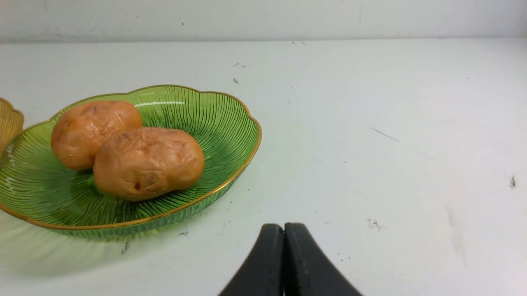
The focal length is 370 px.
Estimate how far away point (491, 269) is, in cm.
29.3
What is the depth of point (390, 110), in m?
0.51
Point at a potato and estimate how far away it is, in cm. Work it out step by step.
Location: (149, 165)
Opposite edges: (94, 174), (202, 150)
Size in pixels = √((202 - 94)² + (174 - 150)²) = 111 px
Actual size ≈ 9.6 cm
Distance from the camera = focal length × actual size / size in pixels = 370 × 9.6 / 111 = 32.0 cm
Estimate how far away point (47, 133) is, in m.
0.41
